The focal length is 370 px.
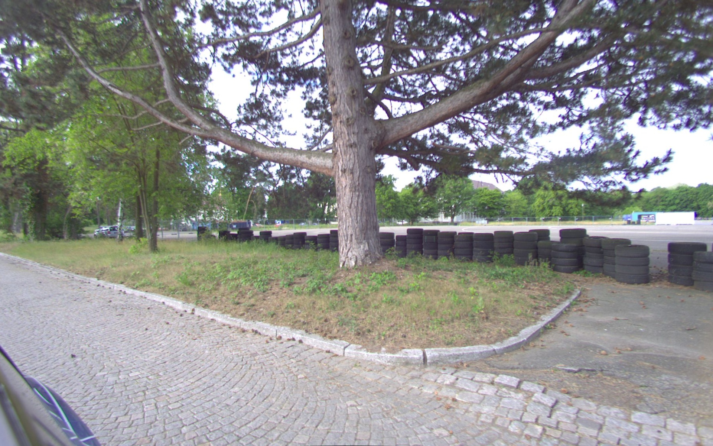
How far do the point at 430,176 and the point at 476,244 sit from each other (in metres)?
2.88

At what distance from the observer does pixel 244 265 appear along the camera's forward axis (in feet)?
34.1

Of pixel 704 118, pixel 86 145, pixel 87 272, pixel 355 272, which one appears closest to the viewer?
pixel 355 272

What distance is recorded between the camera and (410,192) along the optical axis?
13378mm

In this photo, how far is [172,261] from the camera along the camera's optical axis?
39.8ft

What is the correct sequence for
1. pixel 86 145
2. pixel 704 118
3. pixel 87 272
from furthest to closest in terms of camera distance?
1. pixel 86 145
2. pixel 87 272
3. pixel 704 118

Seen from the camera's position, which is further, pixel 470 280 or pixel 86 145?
pixel 86 145

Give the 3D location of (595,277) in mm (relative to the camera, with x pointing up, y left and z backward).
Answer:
(-1321, -5943, -8995)

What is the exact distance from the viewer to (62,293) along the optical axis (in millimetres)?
8640

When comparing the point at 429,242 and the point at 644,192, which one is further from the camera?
the point at 429,242

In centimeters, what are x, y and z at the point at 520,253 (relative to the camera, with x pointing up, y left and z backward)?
(-93, -514, -1125)

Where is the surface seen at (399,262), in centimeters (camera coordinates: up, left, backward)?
(-87, -108, -826)

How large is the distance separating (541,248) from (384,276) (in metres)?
6.20

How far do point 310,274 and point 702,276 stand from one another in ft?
25.5

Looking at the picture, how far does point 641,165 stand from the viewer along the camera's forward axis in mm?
9760

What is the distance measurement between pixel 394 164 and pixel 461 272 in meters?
5.95

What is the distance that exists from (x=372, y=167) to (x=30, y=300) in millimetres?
7671

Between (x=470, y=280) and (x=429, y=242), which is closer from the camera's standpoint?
(x=470, y=280)

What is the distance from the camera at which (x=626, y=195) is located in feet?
30.3

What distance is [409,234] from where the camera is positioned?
13.7 m

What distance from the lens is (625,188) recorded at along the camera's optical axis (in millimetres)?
9767

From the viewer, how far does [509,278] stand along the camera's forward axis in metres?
7.07

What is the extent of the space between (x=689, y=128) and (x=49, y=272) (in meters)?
20.5
